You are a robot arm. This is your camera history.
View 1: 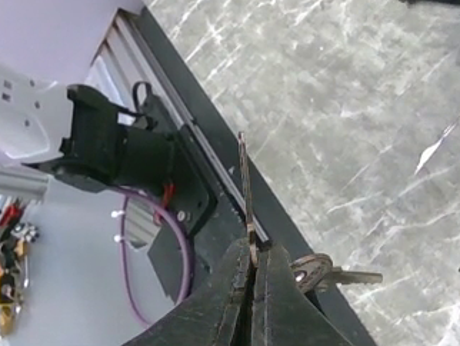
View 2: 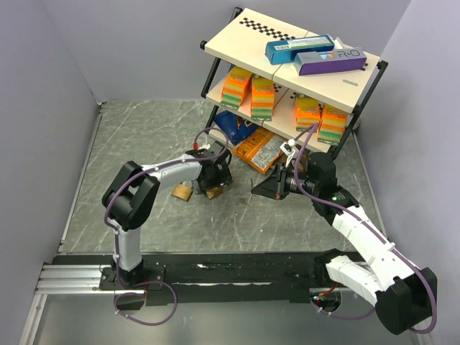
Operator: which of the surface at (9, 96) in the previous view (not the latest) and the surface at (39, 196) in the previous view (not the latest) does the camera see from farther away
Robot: the surface at (39, 196) in the previous view (not the latest)
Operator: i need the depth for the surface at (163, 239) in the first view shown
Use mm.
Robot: 590 millimetres
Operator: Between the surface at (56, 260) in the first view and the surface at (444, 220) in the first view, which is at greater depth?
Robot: the surface at (56, 260) in the first view
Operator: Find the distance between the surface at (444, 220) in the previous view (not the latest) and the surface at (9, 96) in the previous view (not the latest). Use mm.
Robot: 335 millimetres
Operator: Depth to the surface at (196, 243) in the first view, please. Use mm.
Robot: 550 millimetres
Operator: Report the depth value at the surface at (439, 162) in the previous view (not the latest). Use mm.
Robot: 356 millimetres
